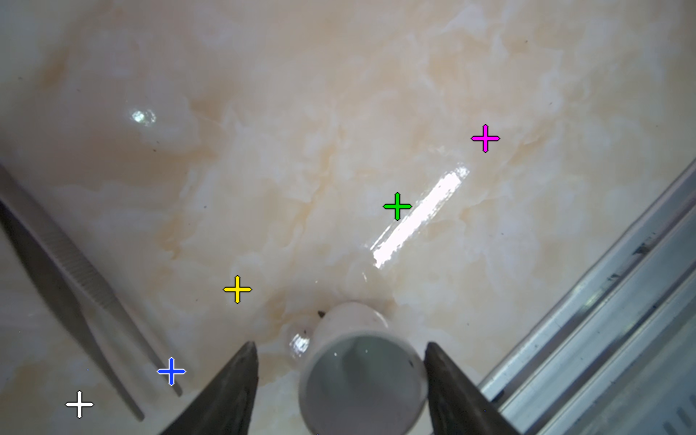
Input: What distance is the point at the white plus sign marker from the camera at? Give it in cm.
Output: 11.0
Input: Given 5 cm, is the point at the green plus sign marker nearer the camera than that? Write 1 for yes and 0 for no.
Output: 0
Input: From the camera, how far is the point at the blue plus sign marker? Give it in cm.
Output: 11.2
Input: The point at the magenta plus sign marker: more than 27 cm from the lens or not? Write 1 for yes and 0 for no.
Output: 0
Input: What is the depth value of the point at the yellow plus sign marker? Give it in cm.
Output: 11.2
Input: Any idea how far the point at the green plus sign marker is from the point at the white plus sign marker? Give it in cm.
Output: 16.7
